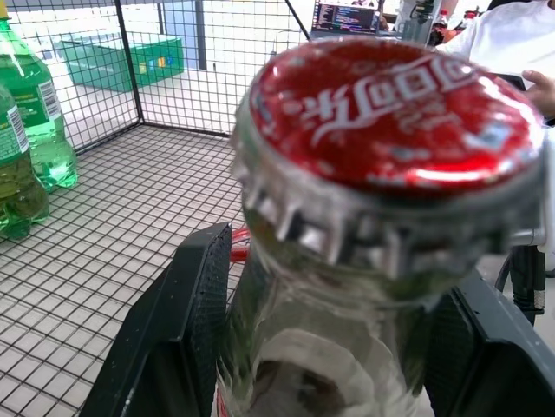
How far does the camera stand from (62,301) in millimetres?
223

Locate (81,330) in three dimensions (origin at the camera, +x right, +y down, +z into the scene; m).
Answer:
(-0.118, 0.074, 0.205)

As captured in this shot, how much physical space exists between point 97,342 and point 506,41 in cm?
110.2

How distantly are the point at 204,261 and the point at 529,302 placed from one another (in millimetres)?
243

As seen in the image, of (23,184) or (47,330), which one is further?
(23,184)

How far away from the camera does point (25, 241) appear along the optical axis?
0.885 feet

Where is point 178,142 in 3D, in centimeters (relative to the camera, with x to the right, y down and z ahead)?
(-12.6, -8.3, 43.8)

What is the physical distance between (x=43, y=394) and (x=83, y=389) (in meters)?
0.019

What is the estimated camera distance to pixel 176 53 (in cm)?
67.9

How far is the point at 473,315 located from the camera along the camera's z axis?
0.207ft

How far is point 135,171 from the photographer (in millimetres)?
371

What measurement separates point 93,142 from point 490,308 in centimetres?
44.5

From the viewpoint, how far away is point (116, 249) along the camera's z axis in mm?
267

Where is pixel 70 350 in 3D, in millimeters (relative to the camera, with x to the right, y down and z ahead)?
(-118, 82, 194)

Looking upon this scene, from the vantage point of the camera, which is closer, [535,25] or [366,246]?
[366,246]

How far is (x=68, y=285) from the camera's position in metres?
0.233

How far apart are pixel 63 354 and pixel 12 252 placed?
0.379 feet

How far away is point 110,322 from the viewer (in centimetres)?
21.1

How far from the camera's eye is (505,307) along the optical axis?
0.065 metres

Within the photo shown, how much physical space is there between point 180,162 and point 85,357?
244 mm

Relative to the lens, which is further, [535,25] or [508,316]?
[535,25]

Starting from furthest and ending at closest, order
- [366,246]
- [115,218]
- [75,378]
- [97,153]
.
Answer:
[97,153] > [115,218] > [75,378] > [366,246]

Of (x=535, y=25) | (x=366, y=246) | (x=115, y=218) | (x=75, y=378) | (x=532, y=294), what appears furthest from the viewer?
(x=535, y=25)
